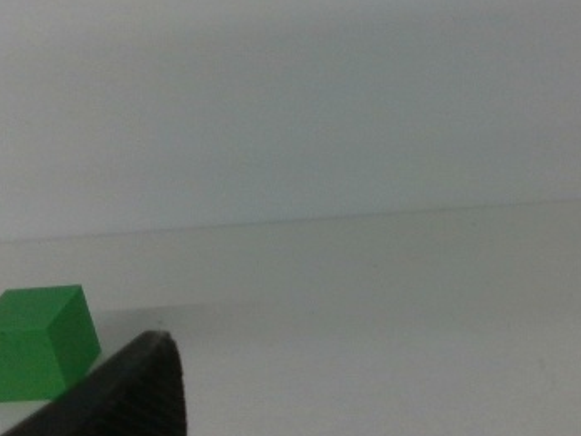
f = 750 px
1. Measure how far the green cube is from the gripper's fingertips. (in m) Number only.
0.395
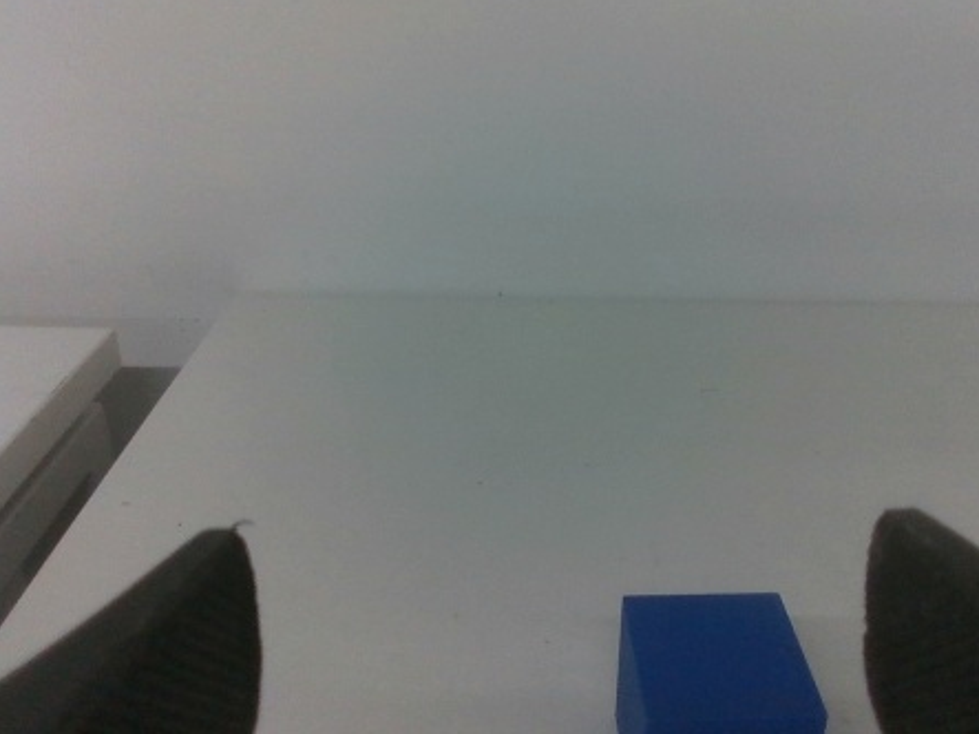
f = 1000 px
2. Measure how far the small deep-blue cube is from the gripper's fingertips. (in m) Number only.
0.189
